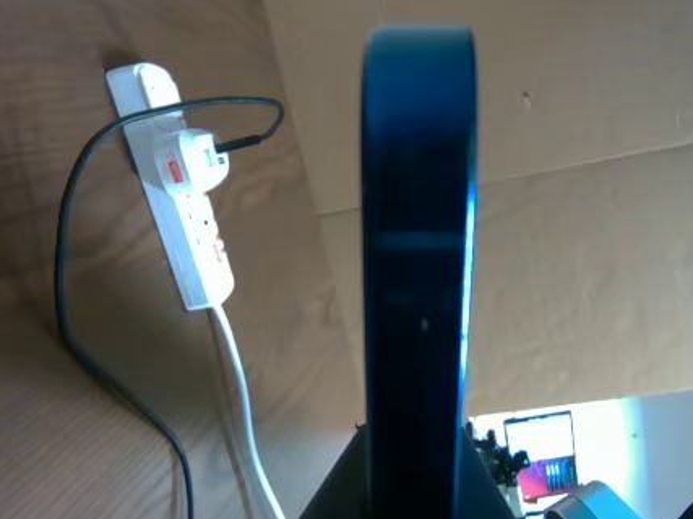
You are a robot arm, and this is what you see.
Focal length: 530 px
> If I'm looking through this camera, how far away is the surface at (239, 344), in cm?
57.0 cm, roughly.
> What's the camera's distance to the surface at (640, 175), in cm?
Approximately 75.9 cm.
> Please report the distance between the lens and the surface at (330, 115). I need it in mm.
The camera is 861 mm from the surface at (330, 115).
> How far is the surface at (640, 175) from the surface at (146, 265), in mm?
It comes to 698 mm.
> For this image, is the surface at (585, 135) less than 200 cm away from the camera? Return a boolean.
true
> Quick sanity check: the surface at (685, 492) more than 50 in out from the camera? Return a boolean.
true
